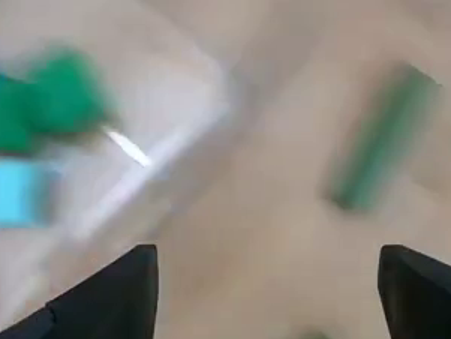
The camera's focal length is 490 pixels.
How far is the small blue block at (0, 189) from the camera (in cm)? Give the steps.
True size ≈ 3.1 cm
Edge pixels: (0, 159), (0, 227)
Size in the image = 227 - 159 = 68 px
Distance from the camera = focal length · true size / size in the image = 490 · 3.1 / 68 = 22.3 cm
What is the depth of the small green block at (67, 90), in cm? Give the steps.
True size ≈ 4.1 cm
Edge pixels: (62, 50), (73, 134)
Size in the image = √((73 - 62)² + (134 - 50)²) = 85 px
Distance from the camera = focal length · true size / size in the image = 490 · 4.1 / 85 = 23.6 cm
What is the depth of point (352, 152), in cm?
25.5
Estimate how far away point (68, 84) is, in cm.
23.0
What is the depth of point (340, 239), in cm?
25.0
